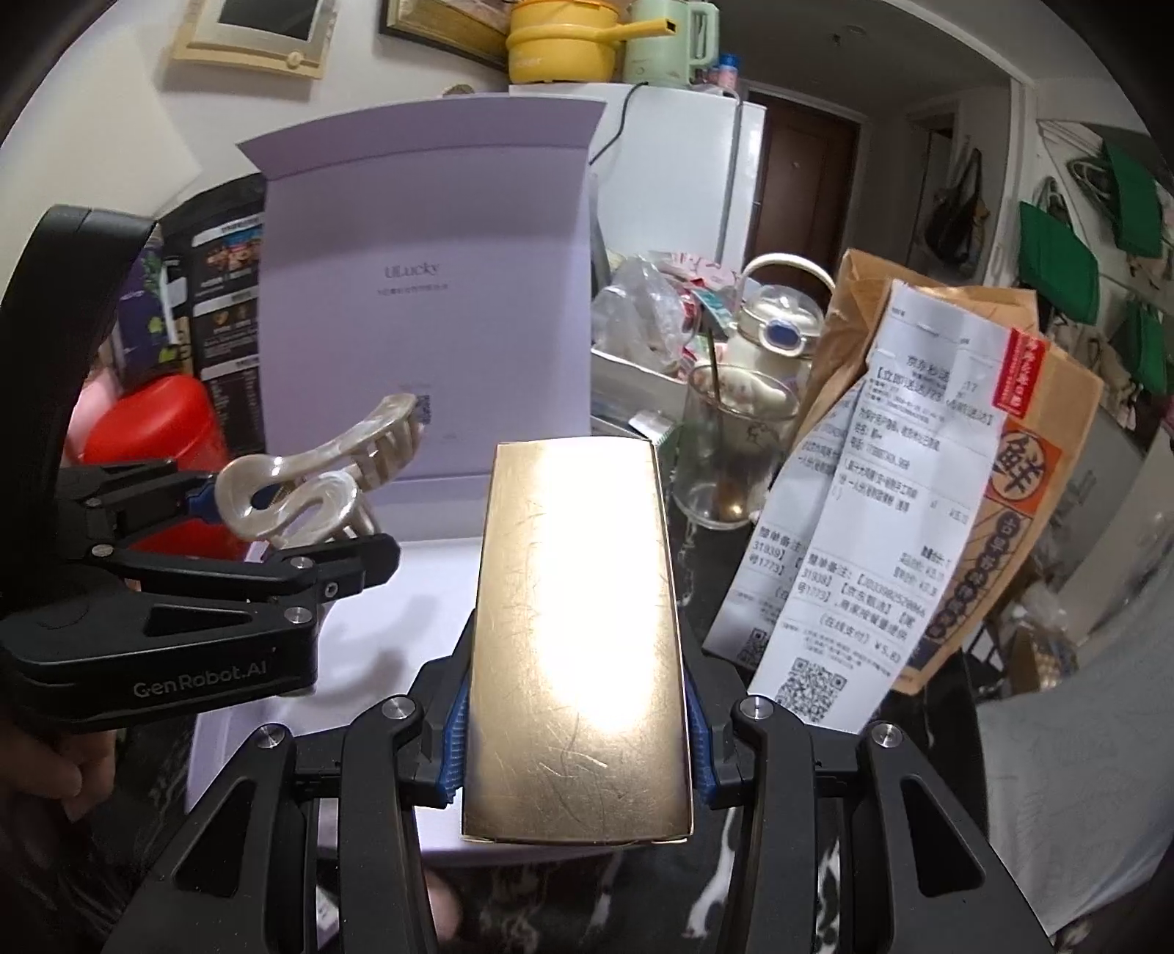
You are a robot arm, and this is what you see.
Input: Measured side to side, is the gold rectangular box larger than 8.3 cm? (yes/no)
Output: no
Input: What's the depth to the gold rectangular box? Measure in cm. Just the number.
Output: 8.7
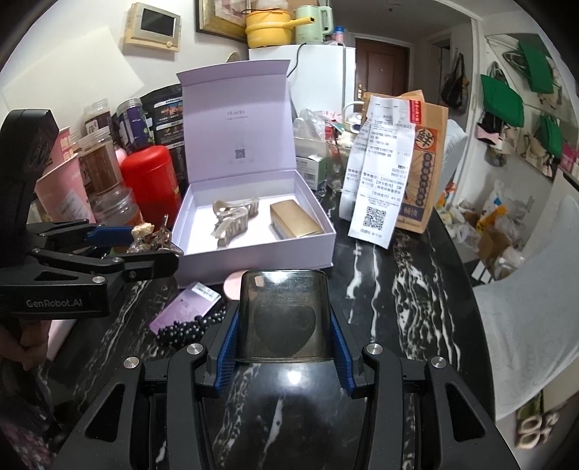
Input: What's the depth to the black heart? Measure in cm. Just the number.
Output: 9.5
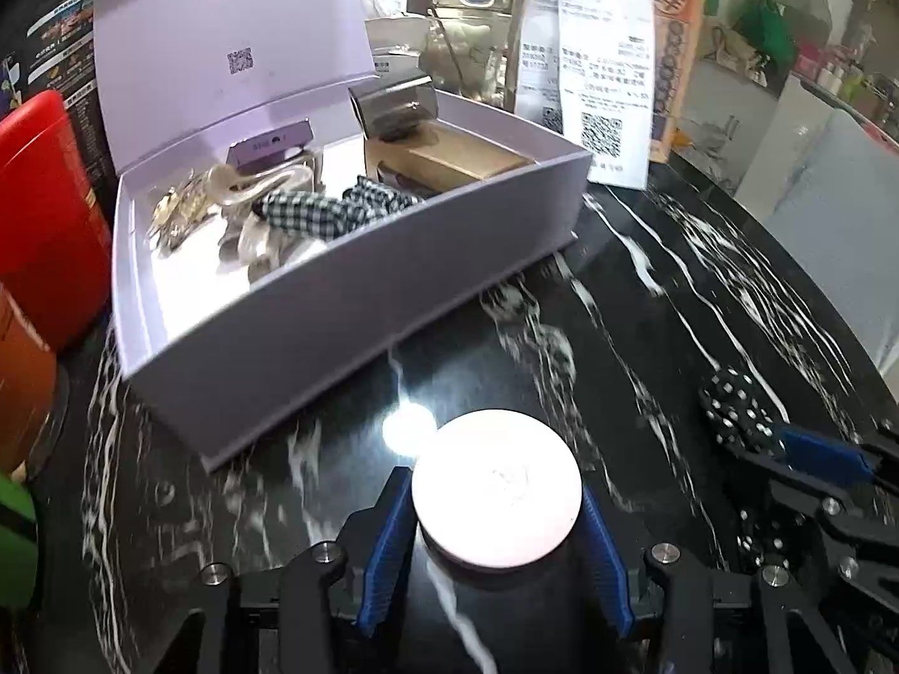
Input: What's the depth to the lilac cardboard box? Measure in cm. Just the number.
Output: 10.8
